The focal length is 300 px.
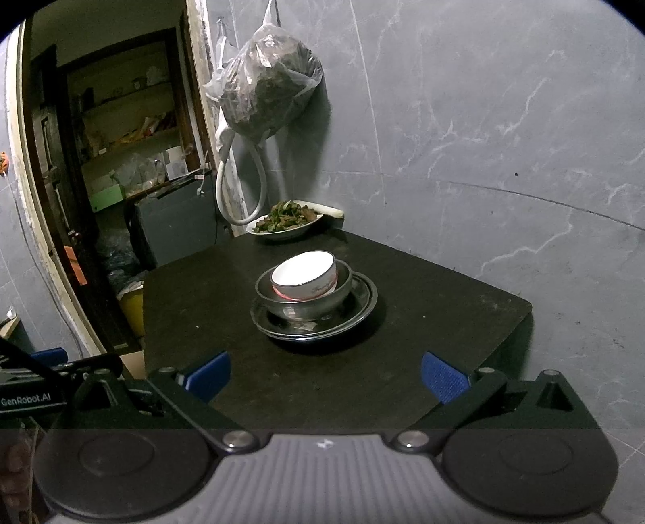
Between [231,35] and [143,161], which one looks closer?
[231,35]

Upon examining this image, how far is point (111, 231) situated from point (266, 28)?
73.50 inches

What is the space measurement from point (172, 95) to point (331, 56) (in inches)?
74.72

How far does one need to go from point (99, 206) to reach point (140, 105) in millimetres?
792

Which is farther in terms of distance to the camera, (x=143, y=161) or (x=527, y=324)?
(x=143, y=161)

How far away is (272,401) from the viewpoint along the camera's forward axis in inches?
11.68

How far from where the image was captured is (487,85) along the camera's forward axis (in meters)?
0.286

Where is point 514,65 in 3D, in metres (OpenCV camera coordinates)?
(0.230, -0.262, 0.240)

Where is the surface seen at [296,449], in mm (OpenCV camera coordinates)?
(-6, 34, 54)

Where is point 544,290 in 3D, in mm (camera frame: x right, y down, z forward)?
(299, 12, 332)

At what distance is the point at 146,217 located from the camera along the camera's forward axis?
1.170 m

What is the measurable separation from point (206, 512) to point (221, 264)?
0.661 metres

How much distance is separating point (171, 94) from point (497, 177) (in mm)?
2286

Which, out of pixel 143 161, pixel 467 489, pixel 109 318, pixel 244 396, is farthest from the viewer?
pixel 143 161

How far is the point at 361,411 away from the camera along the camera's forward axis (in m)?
0.270

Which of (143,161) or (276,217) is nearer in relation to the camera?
(276,217)

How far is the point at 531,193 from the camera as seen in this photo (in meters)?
0.307

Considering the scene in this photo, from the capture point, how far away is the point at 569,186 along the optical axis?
0.837 feet

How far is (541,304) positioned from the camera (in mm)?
342

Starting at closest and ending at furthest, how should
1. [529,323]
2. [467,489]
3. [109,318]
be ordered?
[467,489], [529,323], [109,318]

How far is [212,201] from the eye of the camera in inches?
50.68

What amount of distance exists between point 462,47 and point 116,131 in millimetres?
2267

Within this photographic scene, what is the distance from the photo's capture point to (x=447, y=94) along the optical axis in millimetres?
344
